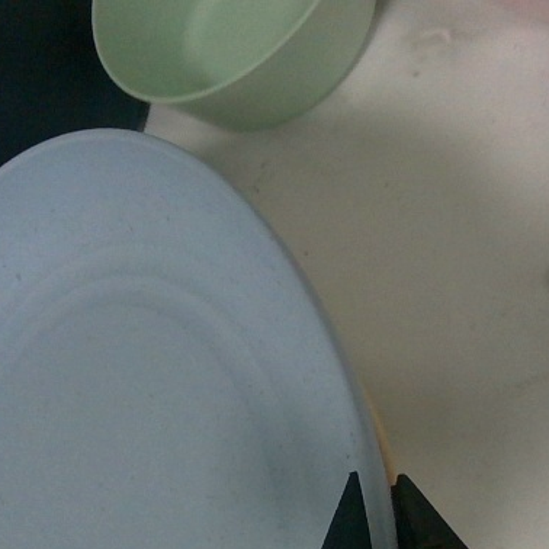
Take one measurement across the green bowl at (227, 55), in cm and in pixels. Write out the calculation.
Actual span ≈ 9.5 cm
Opposite edges: (103, 66), (353, 66)
Span in pixels = 353 - 103 = 250 px
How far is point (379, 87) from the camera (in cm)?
21.8
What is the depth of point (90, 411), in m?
0.164
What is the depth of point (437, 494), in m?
0.185
